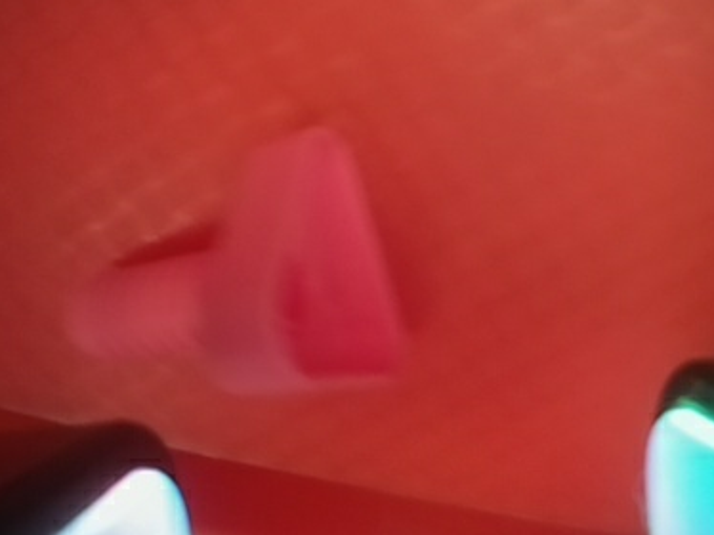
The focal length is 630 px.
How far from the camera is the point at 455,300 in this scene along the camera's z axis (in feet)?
0.41

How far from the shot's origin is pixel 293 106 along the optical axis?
11.8 cm

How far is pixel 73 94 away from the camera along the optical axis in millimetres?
121

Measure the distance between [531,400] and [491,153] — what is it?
0.170 feet

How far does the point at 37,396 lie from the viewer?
140mm

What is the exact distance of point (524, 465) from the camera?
13.4 cm

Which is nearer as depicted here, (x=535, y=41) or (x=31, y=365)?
(x=535, y=41)

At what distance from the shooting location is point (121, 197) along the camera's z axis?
0.412ft

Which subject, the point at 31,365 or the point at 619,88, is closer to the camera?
the point at 619,88

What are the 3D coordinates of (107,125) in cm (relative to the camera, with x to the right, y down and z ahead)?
(-4.8, -2.7, 12.2)

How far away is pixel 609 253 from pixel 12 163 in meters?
0.12

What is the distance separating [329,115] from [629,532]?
112mm

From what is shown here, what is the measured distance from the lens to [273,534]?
0.13m

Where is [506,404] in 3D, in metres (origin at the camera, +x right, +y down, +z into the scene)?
(0.031, 0.029, 0.130)

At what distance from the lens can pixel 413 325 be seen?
0.13 meters

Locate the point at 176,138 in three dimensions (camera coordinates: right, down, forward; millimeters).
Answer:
(-34, -24, 122)

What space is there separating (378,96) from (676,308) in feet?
0.24

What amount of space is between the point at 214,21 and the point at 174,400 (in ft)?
0.25

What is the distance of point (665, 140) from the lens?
4.45 inches

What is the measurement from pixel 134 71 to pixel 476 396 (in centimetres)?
9.2
